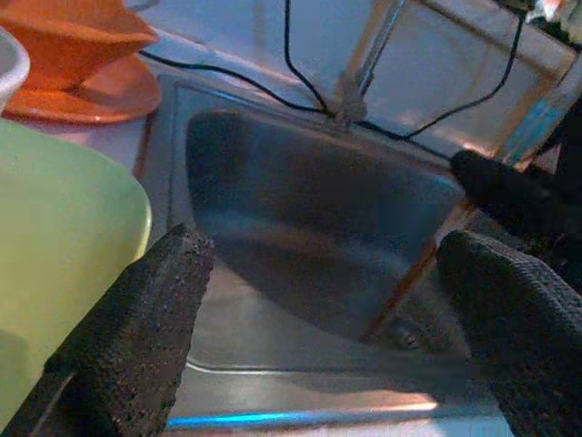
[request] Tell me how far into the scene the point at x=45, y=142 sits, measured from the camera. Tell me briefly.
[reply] Approximately 189 millimetres.
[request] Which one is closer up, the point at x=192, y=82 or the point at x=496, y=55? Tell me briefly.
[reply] The closer one is the point at x=192, y=82.
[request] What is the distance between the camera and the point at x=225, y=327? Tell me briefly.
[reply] Approximately 154 millimetres.
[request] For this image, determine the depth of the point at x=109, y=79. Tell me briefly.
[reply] Depth: 310 millimetres.
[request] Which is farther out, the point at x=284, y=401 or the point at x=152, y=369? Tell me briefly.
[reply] The more distant is the point at x=284, y=401.
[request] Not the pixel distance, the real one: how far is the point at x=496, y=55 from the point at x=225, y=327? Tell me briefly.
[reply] Estimated: 600 millimetres.
